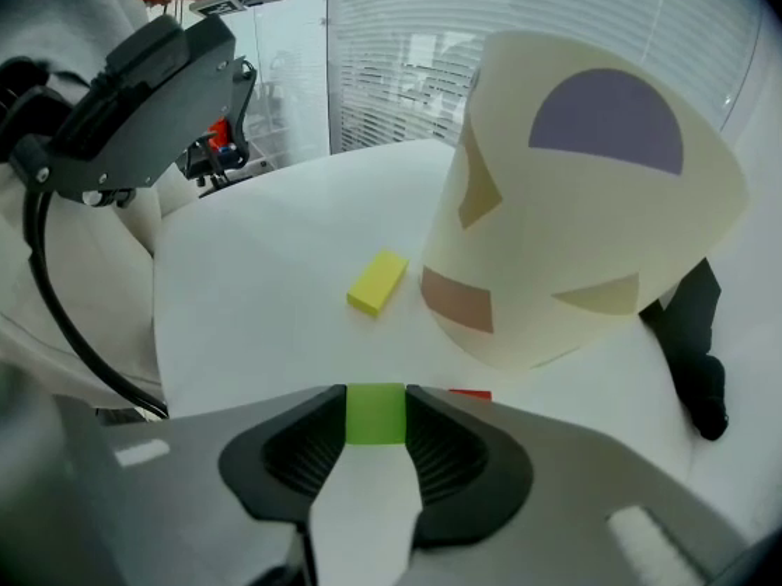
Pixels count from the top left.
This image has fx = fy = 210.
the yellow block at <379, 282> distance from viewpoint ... 6.9 inches.
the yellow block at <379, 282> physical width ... 1.2 inches.
